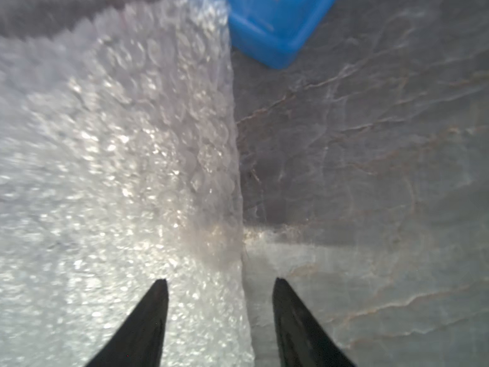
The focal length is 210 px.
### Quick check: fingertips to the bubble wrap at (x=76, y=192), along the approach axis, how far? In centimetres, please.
4.0 centimetres

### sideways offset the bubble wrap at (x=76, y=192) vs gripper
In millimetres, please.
left by 81 millimetres

